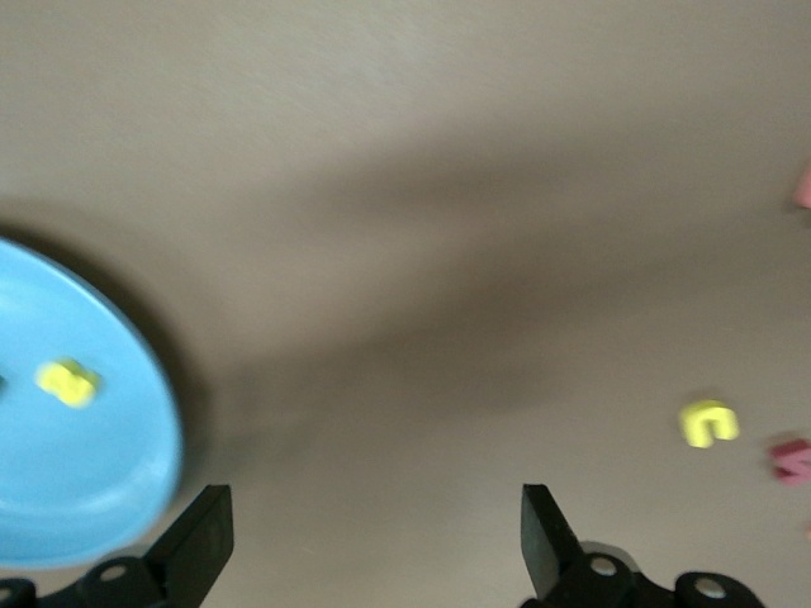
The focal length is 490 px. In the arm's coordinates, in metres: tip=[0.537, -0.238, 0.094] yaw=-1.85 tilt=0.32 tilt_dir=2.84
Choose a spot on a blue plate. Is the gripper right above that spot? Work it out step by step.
Blue plate: pixel (91, 443)
Where the gripper would land: (390, 352)
Error right in the image ≈ -0.165 m
Error up in the image ≈ -0.048 m
Image right, in the arm's axes = (cos(yaw), sin(yaw)) = (cos(-1.85), sin(-1.85)) = (-0.276, -0.961)
Image up, in the arm's axes = (-sin(yaw), cos(yaw)) = (0.961, -0.276)
Move = error right * image right + error up * image up = -0.165 * (-0.276, -0.961) + (-0.048) * (0.961, -0.276) = (-0.001, 0.172) m
New position = tip + move = (0.537, -0.238) + (-0.001, 0.172) = (0.536, -0.066) m
Length of the move = sqrt((-0.001)^2 + 0.172^2) = 0.172 m
Lined up (within 0.02 m)? 0.172 >= 0.02, so no
